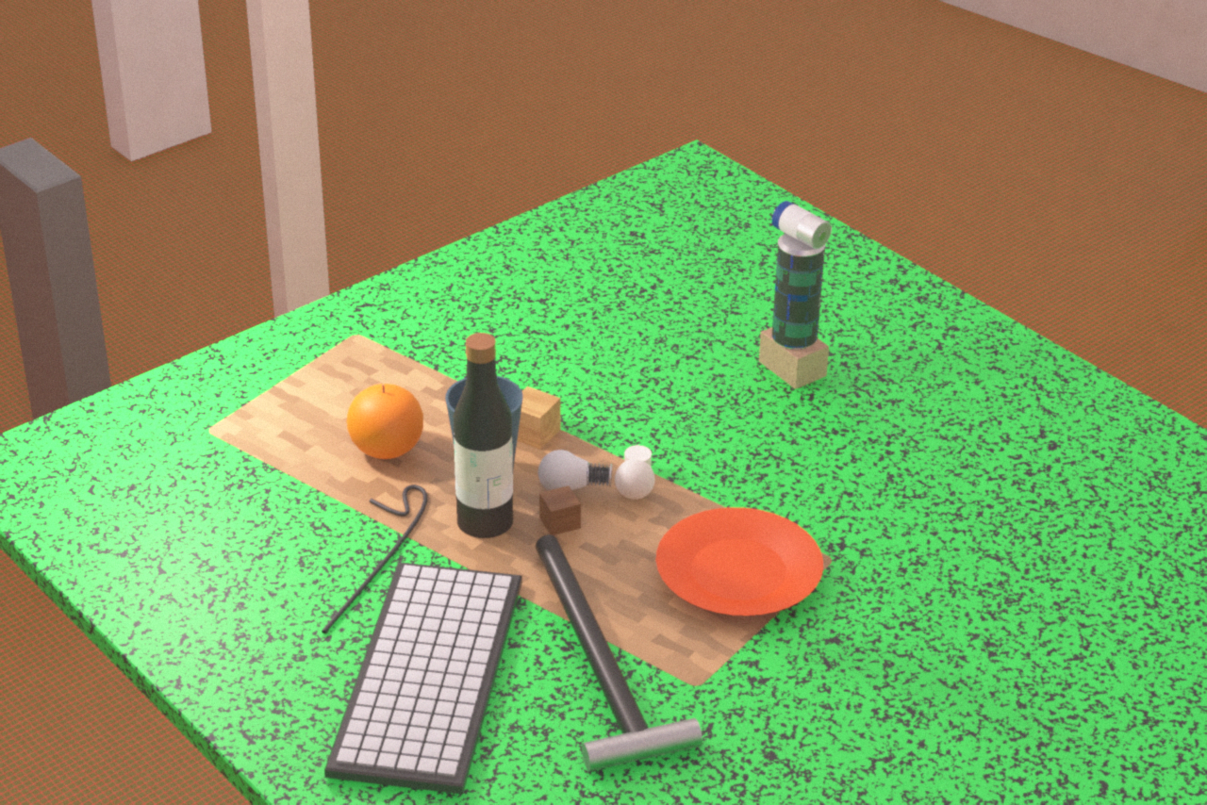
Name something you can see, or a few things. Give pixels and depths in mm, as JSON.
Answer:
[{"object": "cube", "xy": [559, 510], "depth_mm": 2350}, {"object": "keyboard", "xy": [425, 679], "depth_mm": 2162}]

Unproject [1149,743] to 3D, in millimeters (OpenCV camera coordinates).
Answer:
(517, 323, 2128)

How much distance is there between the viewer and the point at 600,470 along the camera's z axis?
7.899 feet

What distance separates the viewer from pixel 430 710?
6.981 feet

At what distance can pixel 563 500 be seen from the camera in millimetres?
2361

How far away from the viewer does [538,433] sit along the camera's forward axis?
247.5 centimetres

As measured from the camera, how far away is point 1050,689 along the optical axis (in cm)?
218.6

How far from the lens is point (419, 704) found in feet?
7.00

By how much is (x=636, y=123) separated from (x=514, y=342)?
7.795 ft

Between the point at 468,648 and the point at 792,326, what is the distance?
0.59 metres

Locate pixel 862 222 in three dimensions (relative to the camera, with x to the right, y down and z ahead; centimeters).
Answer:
(53.4, -37.0, 463.5)

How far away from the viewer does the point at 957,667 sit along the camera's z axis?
2.21 metres

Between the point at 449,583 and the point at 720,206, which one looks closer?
the point at 449,583

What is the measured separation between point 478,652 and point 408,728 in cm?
11.9

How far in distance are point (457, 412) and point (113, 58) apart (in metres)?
2.63

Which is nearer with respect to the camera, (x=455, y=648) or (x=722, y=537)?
(x=455, y=648)

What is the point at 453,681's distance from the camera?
216.0 cm

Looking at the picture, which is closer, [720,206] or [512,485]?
[512,485]
